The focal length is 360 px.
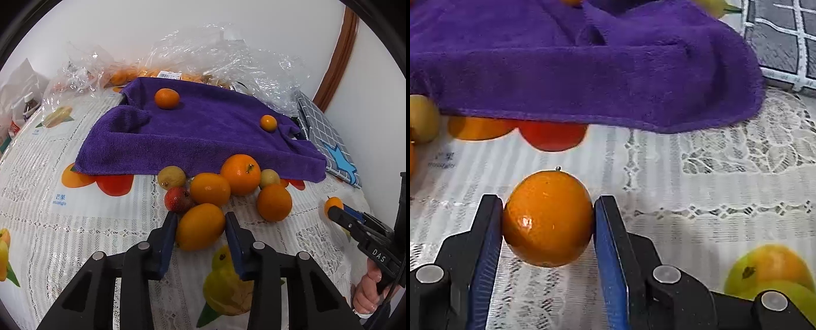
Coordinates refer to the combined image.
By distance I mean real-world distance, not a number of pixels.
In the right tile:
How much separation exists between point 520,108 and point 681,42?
0.091 m

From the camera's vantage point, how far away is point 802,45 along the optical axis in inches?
7.31

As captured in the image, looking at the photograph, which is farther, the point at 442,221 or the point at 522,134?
the point at 522,134

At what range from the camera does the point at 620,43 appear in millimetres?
182

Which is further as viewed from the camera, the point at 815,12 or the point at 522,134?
the point at 815,12

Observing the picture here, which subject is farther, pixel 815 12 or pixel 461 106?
pixel 815 12

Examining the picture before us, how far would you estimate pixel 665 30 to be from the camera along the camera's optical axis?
16.8 cm

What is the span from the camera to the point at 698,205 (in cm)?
15.4

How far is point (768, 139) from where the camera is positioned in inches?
6.81

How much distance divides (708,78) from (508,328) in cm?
14.0

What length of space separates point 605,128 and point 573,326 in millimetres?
100

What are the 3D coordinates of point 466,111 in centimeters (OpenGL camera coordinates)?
(-8.3, 2.9, -19.3)

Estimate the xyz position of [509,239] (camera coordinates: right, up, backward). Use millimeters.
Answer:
(-32, -24, -109)

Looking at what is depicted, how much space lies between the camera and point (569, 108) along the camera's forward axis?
0.602ft

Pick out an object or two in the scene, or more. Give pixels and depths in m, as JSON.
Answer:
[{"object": "orange", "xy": [547, 219], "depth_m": 0.106}]

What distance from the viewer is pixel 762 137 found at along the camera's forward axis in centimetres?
17.4

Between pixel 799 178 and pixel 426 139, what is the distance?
0.629ft

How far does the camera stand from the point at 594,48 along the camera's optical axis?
0.550 feet
